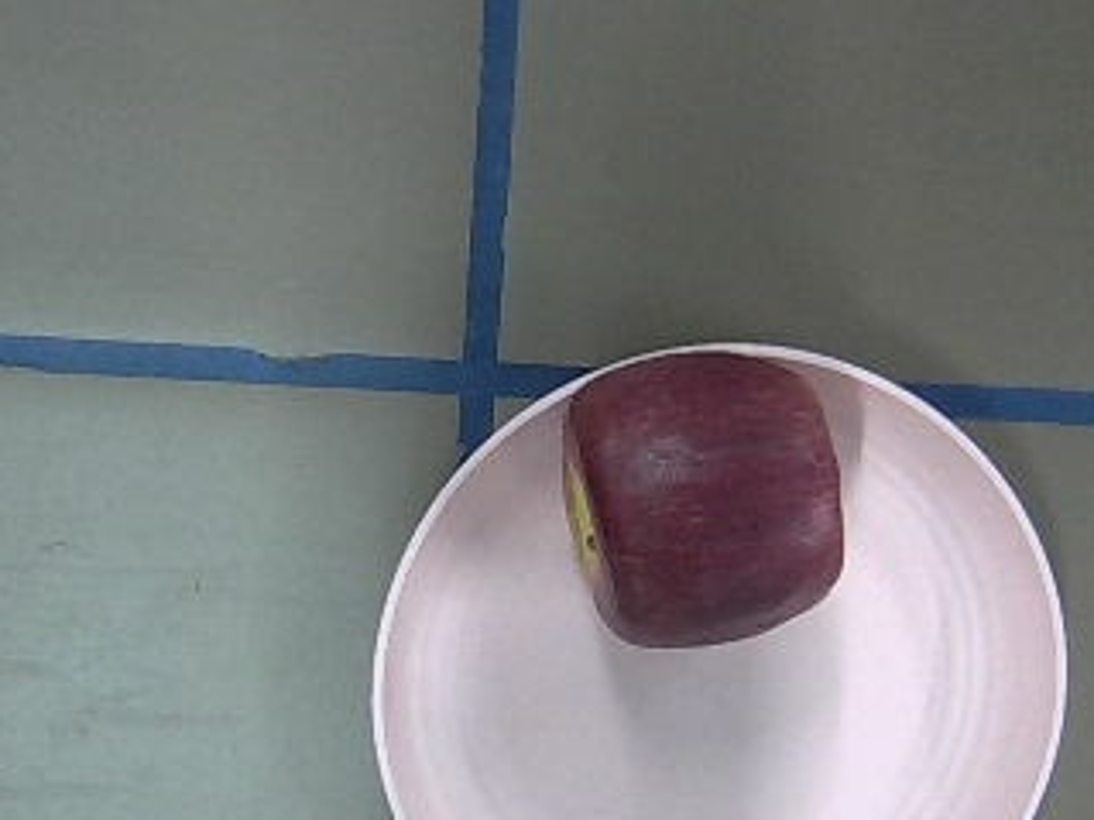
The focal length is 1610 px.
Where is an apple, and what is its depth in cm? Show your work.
Position in the image: (704, 509)
Opposite edges: (686, 356), (721, 638)
Apparent span = √((721 − 686)² + (638 − 356)²) = 284 px
Actual span ≈ 7.2 cm
Depth = focal length × actual span ÷ apparent span = 1610 × 7.2 ÷ 284 = 40.8 cm
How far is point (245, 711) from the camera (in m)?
0.48
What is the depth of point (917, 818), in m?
0.48
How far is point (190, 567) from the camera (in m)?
0.47
